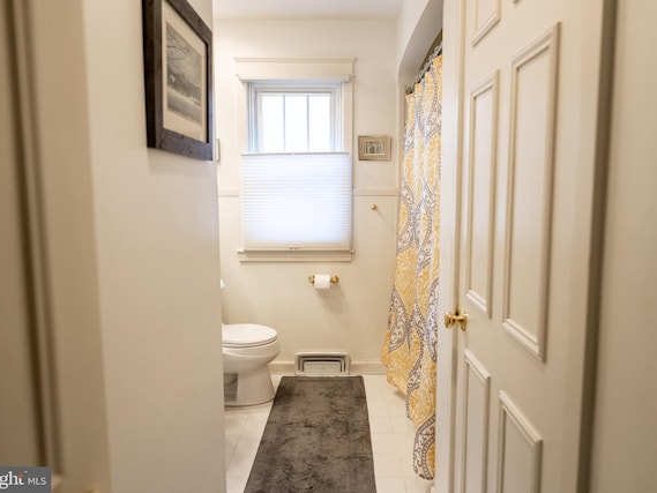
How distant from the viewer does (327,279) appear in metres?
2.83

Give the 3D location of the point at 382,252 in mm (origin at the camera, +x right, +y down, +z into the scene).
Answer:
(401, 42, 2872)

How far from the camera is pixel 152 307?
86cm

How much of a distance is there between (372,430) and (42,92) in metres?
2.24

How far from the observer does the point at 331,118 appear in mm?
2895

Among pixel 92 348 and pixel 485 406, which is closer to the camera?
pixel 92 348

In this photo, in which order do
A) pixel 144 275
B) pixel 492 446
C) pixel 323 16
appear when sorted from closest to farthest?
pixel 144 275
pixel 492 446
pixel 323 16

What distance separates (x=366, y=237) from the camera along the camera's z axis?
286 centimetres

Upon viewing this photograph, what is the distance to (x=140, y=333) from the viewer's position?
804mm

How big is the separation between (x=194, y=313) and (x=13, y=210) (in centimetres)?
70

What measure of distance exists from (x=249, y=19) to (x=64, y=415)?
285 centimetres

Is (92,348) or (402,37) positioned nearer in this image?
(92,348)

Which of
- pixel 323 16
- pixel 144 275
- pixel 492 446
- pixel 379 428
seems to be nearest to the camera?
pixel 144 275

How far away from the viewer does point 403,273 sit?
8.33 feet

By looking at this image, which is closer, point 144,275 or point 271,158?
point 144,275

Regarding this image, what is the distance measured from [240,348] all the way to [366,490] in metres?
1.08

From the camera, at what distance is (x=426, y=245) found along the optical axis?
205 centimetres

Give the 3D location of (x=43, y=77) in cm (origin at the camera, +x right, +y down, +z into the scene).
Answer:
(-32, -19, 45)

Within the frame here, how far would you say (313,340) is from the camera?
2.95 metres

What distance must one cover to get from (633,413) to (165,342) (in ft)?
2.92

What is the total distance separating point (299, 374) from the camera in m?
2.94

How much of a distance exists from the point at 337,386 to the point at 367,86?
213 centimetres

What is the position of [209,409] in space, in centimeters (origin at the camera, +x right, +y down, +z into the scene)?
(-37, 50, 122)
